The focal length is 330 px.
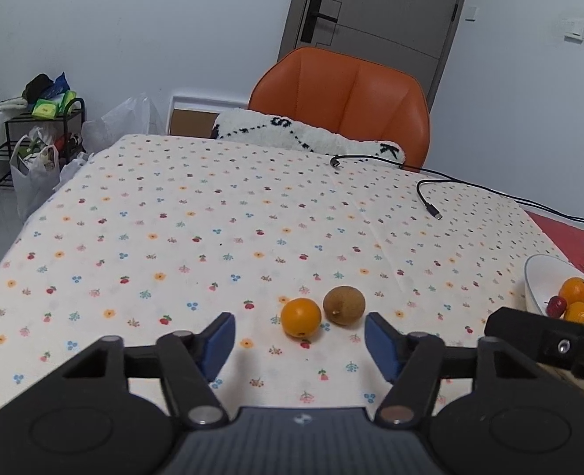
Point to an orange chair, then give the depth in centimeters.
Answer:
[343,99], 82.3 centimeters

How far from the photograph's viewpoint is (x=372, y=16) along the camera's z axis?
131.5 cm

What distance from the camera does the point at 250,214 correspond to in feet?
0.998

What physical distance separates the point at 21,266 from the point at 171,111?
1453mm

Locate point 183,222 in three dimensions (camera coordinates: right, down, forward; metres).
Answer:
(-0.094, -0.013, 0.272)

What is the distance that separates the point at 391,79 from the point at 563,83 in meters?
0.697

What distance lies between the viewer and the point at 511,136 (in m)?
1.044

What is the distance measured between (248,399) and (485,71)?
5.235ft

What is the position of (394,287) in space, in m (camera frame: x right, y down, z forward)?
(0.084, 0.041, 0.258)

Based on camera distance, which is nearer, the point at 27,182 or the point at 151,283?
the point at 151,283

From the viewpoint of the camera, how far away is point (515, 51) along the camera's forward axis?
0.964 metres

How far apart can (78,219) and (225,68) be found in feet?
4.728

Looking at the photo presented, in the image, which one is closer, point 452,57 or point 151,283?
point 151,283

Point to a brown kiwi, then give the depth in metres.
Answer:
(343,306), 0.203 metres

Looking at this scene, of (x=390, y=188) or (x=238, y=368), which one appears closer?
(x=238, y=368)

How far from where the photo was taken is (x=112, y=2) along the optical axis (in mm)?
1115

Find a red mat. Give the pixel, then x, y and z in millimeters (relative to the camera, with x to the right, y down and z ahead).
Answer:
(564, 233), at (565, -11, 505)

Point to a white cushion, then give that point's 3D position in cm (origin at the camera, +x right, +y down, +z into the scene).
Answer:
[305,138], at (3.1, -23.5, 75.1)

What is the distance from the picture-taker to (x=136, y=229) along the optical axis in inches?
9.84

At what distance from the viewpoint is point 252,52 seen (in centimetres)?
139.6

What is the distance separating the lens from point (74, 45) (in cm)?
119.2

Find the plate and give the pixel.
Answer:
(538,285)
